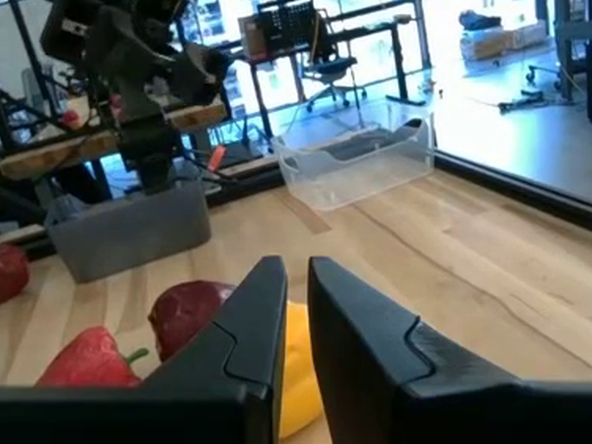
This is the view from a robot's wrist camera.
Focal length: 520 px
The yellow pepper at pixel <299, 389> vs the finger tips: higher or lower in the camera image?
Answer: In the camera image, the yellow pepper at pixel <299, 389> appears lower than the finger tips.
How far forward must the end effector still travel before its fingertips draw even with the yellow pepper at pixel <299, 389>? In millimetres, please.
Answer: Ignoring sideways offset, the yellow pepper at pixel <299, 389> is ahead of the fingertips along the approach axis by 156 mm.
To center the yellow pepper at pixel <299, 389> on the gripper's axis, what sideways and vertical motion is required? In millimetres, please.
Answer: The alignment correction needed for the yellow pepper at pixel <299, 389> in the end effector's frame is 15 mm right and 161 mm down.
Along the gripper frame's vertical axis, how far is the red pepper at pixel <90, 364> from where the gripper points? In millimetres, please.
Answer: The gripper's vertical error to the red pepper at pixel <90, 364>, expressed in its own frame, is 169 mm down.
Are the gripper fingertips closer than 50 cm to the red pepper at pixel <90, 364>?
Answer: Yes
